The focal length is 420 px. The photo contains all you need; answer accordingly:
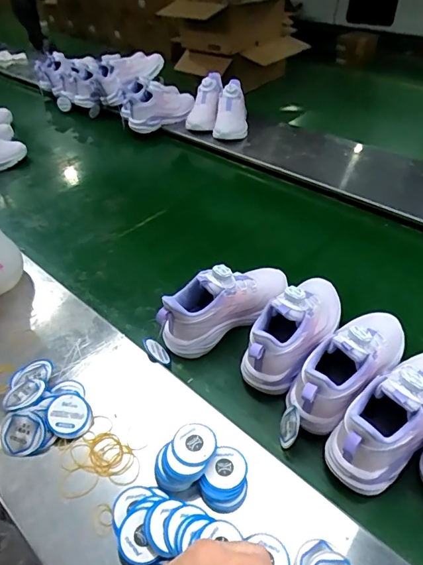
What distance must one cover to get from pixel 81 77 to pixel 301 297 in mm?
965

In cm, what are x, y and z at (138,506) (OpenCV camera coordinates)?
(-7.5, 22.9, 42.7)

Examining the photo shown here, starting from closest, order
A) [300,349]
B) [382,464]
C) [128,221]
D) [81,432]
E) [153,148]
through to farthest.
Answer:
[382,464] < [81,432] < [300,349] < [128,221] < [153,148]

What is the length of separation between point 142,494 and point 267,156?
81.6 centimetres

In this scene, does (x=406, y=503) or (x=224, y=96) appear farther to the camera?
(x=224, y=96)

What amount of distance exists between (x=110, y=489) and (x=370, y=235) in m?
0.62

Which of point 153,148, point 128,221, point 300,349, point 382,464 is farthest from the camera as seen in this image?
point 153,148

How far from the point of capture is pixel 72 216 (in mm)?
897

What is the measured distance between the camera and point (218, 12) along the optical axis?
8.143 ft

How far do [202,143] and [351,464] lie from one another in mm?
877

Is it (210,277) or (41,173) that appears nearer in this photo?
(210,277)

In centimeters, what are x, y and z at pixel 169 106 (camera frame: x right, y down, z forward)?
(-11.4, -47.2, 112.2)

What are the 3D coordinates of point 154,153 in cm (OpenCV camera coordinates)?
(-15.6, -35.3, 114.6)

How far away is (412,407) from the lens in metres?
0.44

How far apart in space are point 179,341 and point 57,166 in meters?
0.69

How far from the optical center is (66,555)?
0.41 m

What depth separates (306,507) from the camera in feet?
1.43

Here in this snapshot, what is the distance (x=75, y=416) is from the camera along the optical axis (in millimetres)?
502

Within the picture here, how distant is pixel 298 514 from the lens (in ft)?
1.41

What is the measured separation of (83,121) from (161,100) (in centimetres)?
28.5

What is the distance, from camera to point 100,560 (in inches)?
15.95

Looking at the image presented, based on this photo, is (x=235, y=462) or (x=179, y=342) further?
(x=179, y=342)

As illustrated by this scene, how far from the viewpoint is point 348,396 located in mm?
492
